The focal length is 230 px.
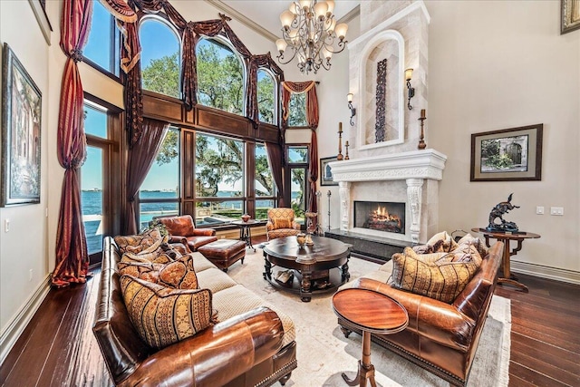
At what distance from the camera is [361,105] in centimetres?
512

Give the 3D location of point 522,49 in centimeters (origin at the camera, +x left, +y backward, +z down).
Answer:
(-363, -354, -225)

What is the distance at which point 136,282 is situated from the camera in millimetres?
1190

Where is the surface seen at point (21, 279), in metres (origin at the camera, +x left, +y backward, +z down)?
(2.69, -2.26, 0.86)

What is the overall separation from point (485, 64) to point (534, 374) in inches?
176

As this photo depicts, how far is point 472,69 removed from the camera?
4016 mm

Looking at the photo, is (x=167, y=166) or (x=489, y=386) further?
(x=167, y=166)

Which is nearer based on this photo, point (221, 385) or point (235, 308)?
point (221, 385)

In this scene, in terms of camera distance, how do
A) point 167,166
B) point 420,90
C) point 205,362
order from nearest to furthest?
point 205,362, point 420,90, point 167,166

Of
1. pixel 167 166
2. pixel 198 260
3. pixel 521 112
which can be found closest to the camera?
pixel 198 260

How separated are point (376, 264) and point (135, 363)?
389 cm

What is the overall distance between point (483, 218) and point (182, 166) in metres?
6.07

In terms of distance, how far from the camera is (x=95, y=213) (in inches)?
157

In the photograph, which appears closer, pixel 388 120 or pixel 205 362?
pixel 205 362

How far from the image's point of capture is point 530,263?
352cm

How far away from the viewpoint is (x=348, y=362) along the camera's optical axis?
1.76 metres

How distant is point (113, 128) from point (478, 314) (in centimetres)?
562

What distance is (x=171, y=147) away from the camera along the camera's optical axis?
16.8ft

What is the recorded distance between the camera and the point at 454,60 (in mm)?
4223

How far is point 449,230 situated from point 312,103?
193 inches

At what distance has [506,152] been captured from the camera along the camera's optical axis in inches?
145

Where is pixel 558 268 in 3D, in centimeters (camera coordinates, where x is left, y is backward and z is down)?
(-390, -328, 109)

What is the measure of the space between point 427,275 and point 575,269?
134 inches
